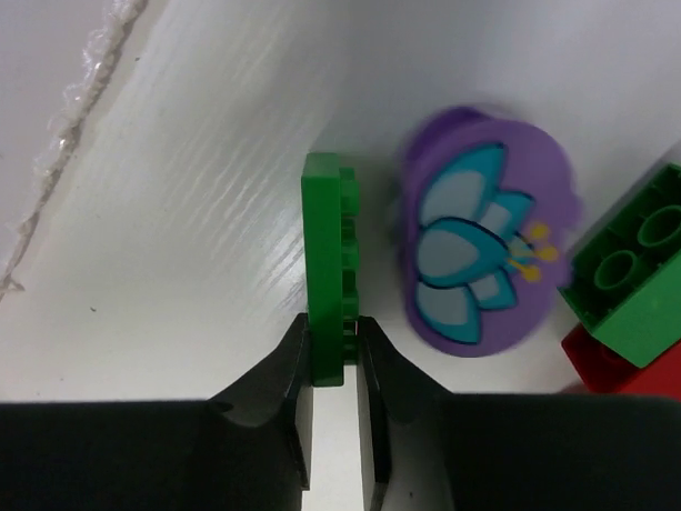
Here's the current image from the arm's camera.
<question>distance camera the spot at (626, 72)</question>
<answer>About 11.5 cm</answer>
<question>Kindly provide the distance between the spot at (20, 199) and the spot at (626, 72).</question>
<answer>About 18.6 cm</answer>
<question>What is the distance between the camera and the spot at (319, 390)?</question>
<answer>About 16.8 cm</answer>
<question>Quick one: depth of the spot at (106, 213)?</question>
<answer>About 14.8 cm</answer>
